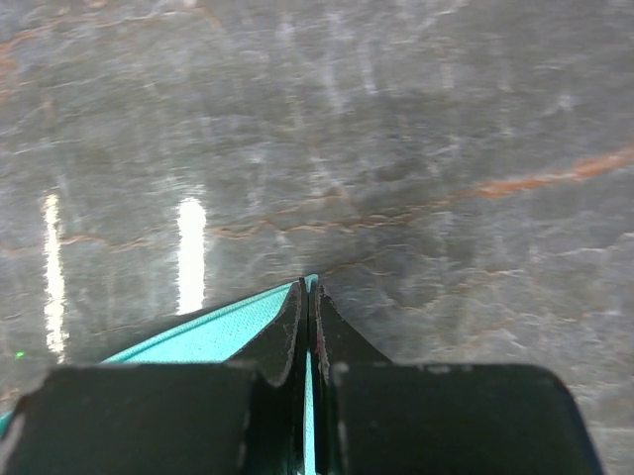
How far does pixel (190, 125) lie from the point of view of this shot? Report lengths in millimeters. Maybe 144 mm.
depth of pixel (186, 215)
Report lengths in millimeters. I'd estimate 151 mm.
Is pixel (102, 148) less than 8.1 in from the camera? yes
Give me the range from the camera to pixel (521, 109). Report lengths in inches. It's 5.3 in away.
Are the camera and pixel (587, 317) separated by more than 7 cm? yes
